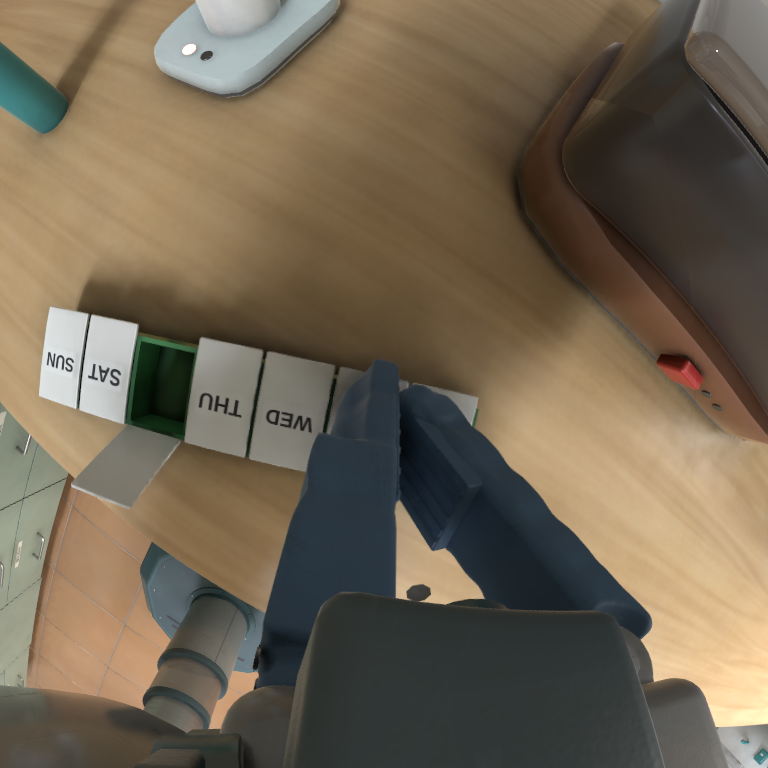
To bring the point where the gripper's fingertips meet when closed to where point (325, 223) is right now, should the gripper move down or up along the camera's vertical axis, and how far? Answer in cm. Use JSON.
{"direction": "up", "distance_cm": 8.1}

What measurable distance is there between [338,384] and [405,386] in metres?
0.03

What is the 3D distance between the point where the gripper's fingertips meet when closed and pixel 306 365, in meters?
0.04

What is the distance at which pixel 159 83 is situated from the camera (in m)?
0.16

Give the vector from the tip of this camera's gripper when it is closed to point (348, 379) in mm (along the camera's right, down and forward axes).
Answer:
(-16, -8, 4)

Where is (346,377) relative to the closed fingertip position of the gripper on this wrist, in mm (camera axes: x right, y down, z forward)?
(-17, -9, 4)

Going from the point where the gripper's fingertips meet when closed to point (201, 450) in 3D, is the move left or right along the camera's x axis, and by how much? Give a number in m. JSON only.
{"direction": "left", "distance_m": 0.091}

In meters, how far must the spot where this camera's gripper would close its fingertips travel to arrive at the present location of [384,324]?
0.04

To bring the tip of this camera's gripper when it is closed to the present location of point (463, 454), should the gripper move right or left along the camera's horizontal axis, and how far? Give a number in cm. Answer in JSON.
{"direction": "right", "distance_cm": 1.9}

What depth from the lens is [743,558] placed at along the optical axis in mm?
215

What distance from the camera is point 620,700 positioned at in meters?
0.02

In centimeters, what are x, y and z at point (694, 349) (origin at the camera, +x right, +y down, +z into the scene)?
(14.7, -1.6, 14.8)

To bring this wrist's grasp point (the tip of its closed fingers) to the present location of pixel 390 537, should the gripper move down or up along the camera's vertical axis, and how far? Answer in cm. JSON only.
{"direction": "down", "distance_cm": 2.2}

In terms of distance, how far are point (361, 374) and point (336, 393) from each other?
0.01 metres

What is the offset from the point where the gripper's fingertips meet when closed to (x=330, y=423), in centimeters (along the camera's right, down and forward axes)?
(-2.3, 0.9, 0.5)

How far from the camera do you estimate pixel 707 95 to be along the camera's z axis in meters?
0.06

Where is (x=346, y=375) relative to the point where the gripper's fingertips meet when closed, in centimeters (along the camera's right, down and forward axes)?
(-1.7, -1.0, 0.4)

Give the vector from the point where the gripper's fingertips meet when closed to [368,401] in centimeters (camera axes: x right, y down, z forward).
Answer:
(-0.7, -0.1, -3.6)

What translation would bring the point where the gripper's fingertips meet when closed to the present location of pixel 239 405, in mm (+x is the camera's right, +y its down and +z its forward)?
(-60, 2, 2)
